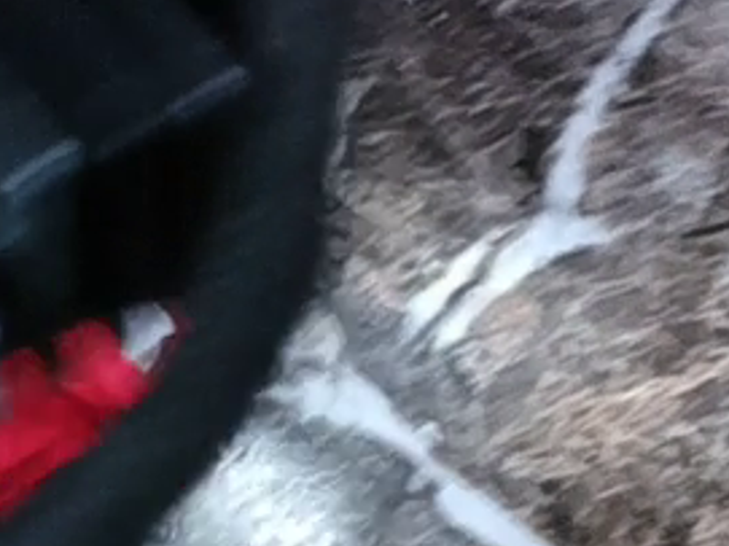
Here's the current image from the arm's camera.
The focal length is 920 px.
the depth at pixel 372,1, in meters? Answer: 0.148 m
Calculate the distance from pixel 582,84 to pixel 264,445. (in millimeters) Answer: 74 mm
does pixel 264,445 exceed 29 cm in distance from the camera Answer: Nope
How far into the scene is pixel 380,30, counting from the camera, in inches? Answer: 5.8 in
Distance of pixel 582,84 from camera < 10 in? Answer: Yep
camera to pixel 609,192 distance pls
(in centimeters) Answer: 13.2 cm
